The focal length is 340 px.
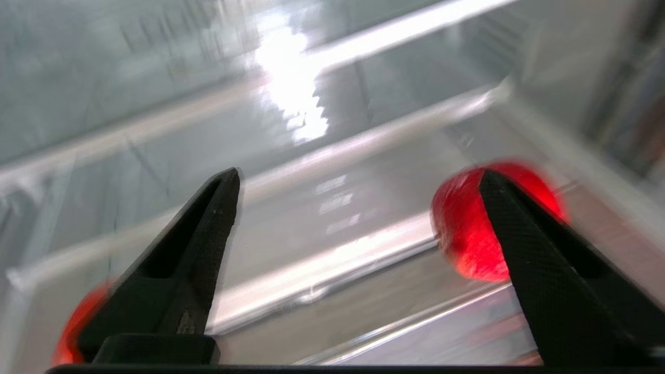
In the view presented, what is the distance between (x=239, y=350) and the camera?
12.23 inches

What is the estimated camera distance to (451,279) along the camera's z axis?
31.3 centimetres

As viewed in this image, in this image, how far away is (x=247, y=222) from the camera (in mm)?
329

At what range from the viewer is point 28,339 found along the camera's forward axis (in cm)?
28.4

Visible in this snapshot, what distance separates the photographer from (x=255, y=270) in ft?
1.006

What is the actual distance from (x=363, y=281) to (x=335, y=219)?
6.9cm

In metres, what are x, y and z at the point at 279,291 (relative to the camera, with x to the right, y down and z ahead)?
(-0.052, 0.100, 0.326)

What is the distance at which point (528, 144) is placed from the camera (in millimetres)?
313

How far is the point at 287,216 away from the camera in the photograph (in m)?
0.324

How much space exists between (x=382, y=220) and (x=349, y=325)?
3.95 inches

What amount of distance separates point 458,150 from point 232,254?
0.241m

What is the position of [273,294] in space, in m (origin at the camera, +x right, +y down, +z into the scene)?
(-0.059, 0.103, 0.327)

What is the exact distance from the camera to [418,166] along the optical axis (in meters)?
0.331

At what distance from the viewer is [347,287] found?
1.079 feet

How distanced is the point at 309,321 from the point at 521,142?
10.29 inches

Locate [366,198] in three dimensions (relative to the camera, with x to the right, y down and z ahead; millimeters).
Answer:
(31, 10, 322)
